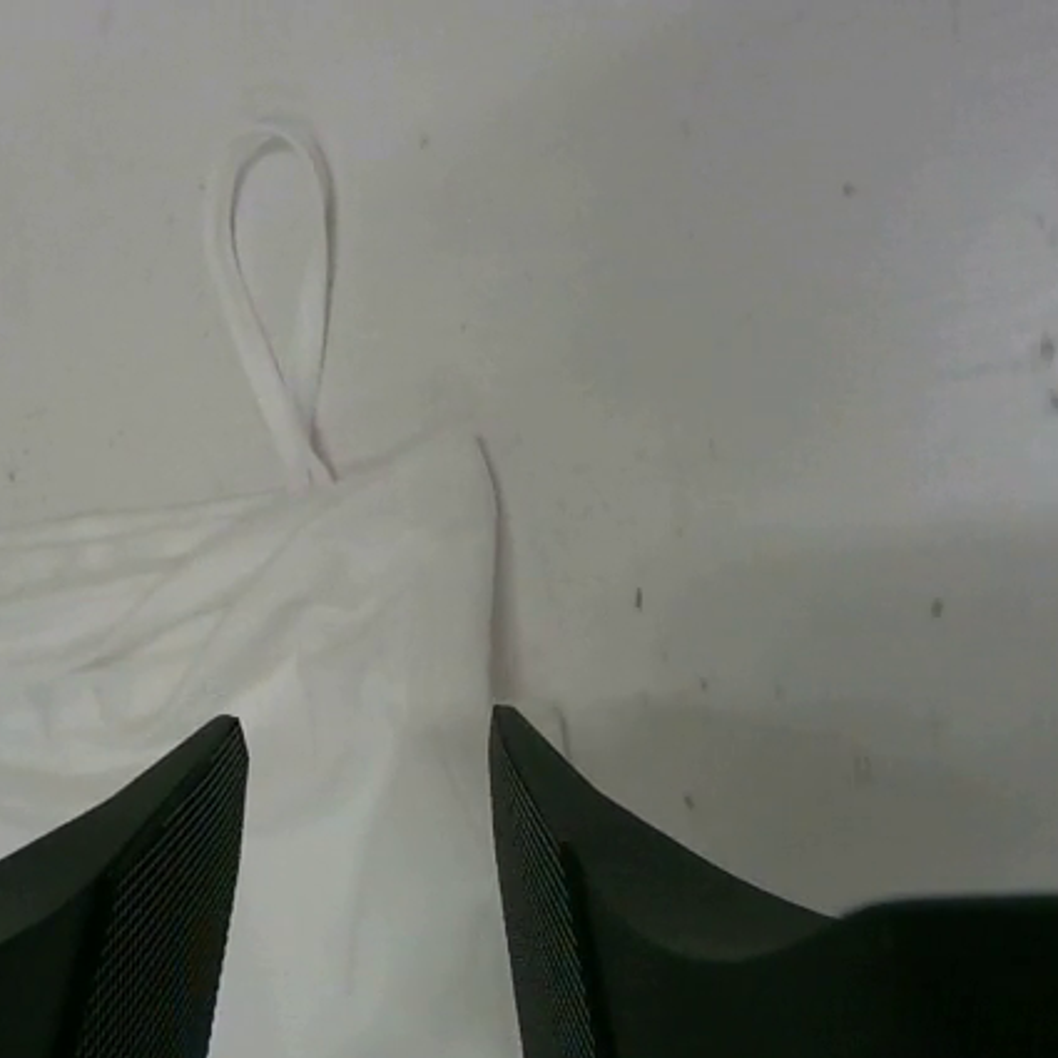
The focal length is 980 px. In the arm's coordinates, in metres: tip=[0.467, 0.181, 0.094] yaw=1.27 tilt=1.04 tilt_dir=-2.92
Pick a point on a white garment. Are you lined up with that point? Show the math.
White garment: pixel (324, 611)
Spot straight below the gripper: (587, 690)
Offset right in the image ≈ -0.073 m
Offset up in the image ≈ 0.016 m
Image right, in the arm's axes = (cos(yaw), sin(yaw)) = (cos(1.27), sin(1.27)) = (0.296, 0.955)
Image up, in the arm's axes = (-sin(yaw), cos(yaw)) = (-0.955, 0.296)
Move = offset right * image right + offset up * image up = -0.073 * (0.296, 0.955) + 0.016 * (-0.955, 0.296) = (-0.037, -0.065) m
Goal = tip + move = (0.467, 0.181) + (-0.037, -0.065) = (0.430, 0.116) m
Distance to move = sqrt((-0.037)^2 + (-0.065)^2) = 0.075 m
Lined up (within 0.02 m)? 0.075 >= 0.02, so no
